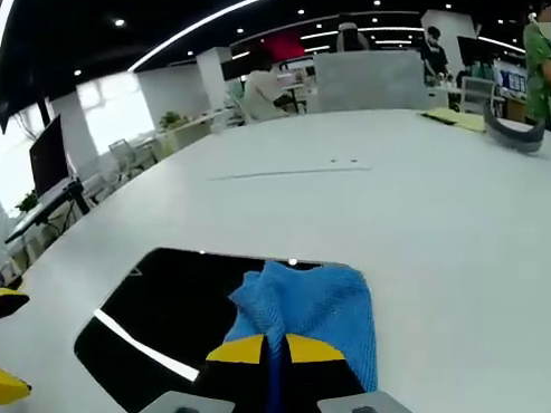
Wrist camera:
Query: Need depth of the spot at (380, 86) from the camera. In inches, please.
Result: 30.9 inches
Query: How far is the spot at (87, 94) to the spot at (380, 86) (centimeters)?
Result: 520.8 centimeters
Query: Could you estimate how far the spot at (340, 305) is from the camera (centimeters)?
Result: 11.6 centimeters
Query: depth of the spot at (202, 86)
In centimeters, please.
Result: 590.5 centimeters
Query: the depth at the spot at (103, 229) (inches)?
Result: 15.3 inches
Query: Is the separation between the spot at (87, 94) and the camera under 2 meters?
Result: no
